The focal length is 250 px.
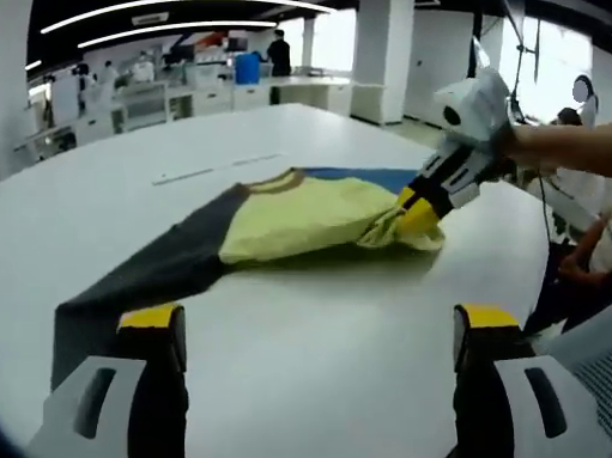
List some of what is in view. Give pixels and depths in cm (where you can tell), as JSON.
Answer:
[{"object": "blue sleeve", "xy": [356, 175]}, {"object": "dark grey sleeve", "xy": [152, 273], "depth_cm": 25.4}, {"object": "white table", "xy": [320, 398], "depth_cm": 17.0}]

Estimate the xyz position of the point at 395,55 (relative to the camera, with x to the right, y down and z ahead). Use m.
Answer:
(1.555, -2.995, 3.480)

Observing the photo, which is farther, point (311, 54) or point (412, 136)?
point (311, 54)

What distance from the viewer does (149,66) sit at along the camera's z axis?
4055 millimetres

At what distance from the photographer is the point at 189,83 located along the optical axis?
203.3 cm

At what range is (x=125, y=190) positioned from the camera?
0.416 meters

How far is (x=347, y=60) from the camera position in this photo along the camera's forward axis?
4.474m

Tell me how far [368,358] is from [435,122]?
5.141 metres

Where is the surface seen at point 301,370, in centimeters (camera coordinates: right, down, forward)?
(-0.5, 12.0, 19.2)

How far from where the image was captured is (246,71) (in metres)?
2.329

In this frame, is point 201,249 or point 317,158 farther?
point 317,158

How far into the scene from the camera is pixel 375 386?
6.96 inches

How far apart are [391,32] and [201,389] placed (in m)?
4.767

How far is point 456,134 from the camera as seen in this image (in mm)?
233

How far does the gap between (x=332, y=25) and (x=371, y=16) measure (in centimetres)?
157.2

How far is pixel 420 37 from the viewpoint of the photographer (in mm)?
3552

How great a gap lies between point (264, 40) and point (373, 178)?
7.033 meters

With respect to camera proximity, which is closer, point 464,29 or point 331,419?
point 331,419
